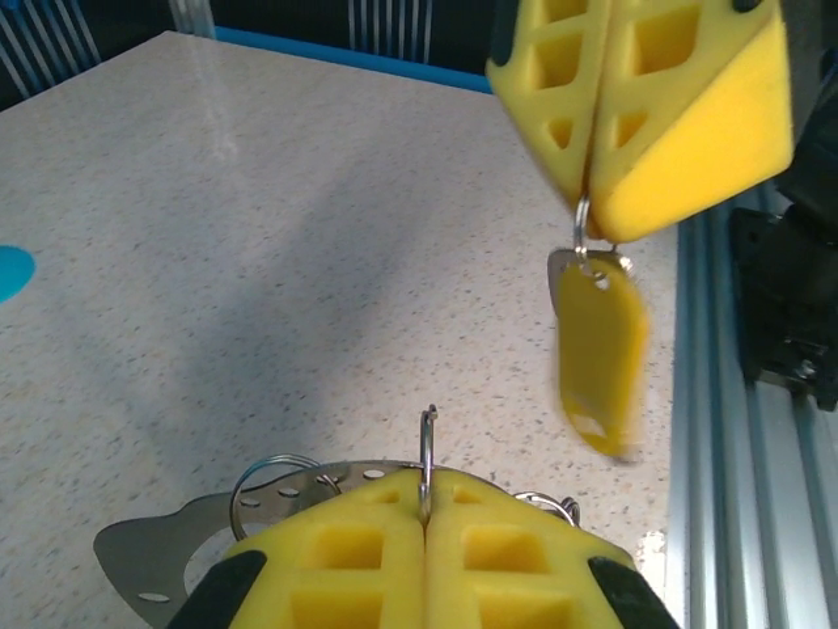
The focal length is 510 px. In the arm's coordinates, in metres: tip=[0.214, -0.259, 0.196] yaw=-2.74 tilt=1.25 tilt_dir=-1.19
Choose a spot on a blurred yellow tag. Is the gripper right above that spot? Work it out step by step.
Blurred yellow tag: pixel (602, 355)
Where the gripper would land: below the picture
Gap right in the picture ≈ 0.032 m
Gap up in the picture ≈ 0.020 m
Picture right, in the arm's axes = (cos(yaw), sin(yaw)) = (cos(-2.74), sin(-2.74)) = (-0.920, -0.391)
Picture up, in the arm's axes = (-sin(yaw), cos(yaw)) = (0.391, -0.920)
Move = gap right * picture right + gap up * picture up = 0.032 * (-0.920, -0.391) + 0.020 * (0.391, -0.920) = (-0.022, -0.031) m
Goal = tip + move = (0.214, -0.259) + (-0.022, -0.031) = (0.192, -0.290) m
Distance to move = sqrt((-0.022)^2 + (-0.031)^2) = 0.038 m
Lined up (within 0.02 m)? 0.038 >= 0.02, so no
